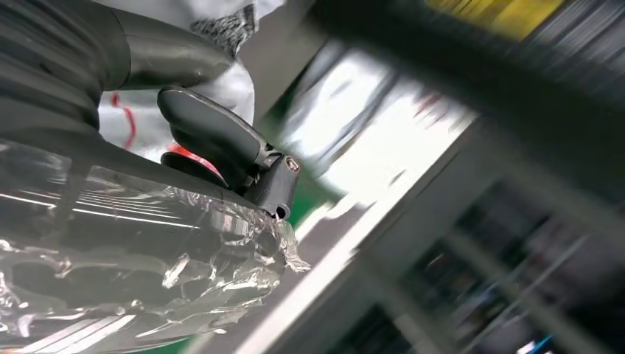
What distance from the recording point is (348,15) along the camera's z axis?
1.063 feet

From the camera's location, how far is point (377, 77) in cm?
43.5

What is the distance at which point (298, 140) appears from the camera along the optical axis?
1.489 feet

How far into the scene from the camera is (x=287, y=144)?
18.06 inches

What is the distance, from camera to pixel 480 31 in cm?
22.7

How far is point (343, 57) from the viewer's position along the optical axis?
397mm
